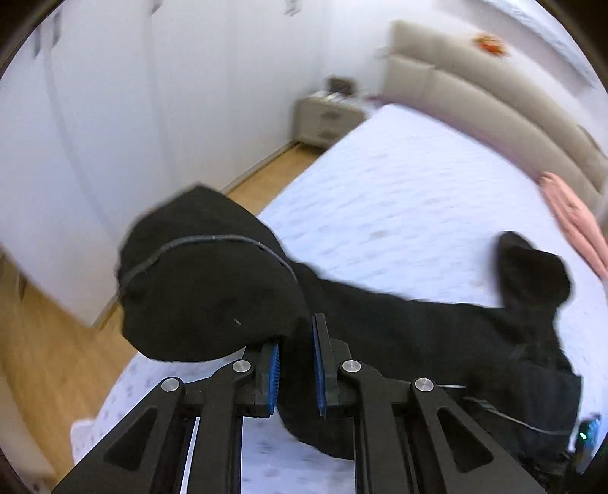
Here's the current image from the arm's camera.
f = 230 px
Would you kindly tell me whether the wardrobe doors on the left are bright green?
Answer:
No, they are white.
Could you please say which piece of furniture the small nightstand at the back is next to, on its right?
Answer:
The bed
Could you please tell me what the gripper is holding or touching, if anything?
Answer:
Black fabric, possibly a garment
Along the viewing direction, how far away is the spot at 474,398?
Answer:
168 mm
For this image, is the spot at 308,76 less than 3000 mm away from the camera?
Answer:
yes
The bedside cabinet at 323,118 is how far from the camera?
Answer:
1286 mm
